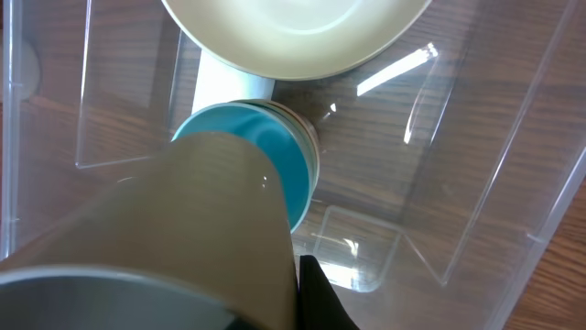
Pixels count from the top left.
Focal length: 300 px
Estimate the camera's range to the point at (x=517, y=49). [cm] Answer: 22.8cm
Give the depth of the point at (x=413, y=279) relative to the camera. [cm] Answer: 28.3cm
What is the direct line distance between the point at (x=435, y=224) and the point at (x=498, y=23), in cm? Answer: 17.0cm
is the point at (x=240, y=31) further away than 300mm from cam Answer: No
